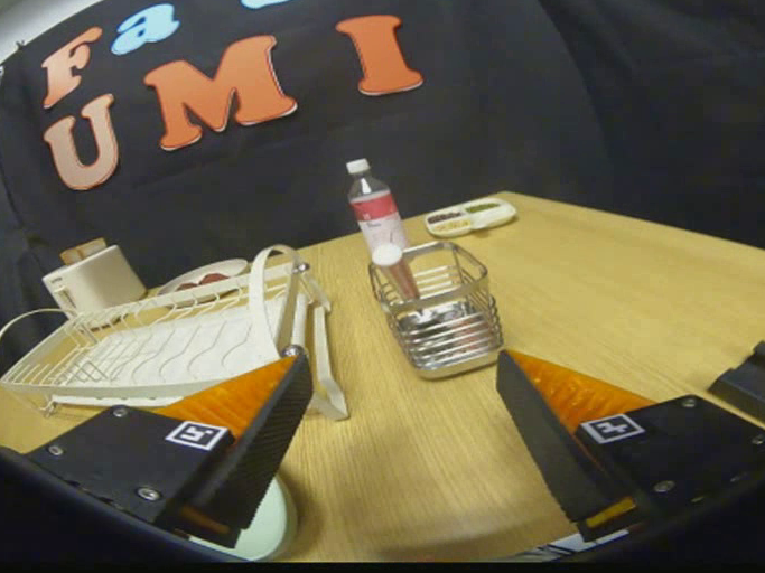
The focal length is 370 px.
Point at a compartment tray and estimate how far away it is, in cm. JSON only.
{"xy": [470, 216], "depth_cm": 62.3}
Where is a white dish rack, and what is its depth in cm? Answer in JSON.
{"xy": [157, 345], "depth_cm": 41.8}
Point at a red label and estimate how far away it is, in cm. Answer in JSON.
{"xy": [374, 208], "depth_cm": 50.1}
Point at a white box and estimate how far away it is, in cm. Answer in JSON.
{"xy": [95, 280], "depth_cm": 53.5}
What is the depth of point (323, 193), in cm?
82.7
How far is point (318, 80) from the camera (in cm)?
75.8
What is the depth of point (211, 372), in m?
0.323
